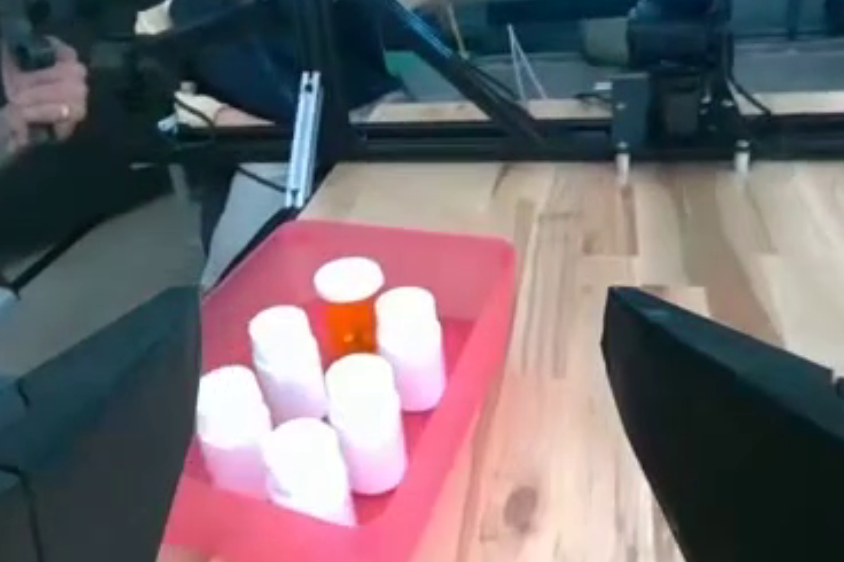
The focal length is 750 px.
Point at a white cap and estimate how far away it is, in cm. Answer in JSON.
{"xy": [347, 278], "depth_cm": 49.9}
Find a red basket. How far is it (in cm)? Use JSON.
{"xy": [322, 556], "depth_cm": 34.4}
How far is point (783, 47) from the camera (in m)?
3.23
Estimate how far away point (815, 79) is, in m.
2.83
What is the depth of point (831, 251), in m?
0.56
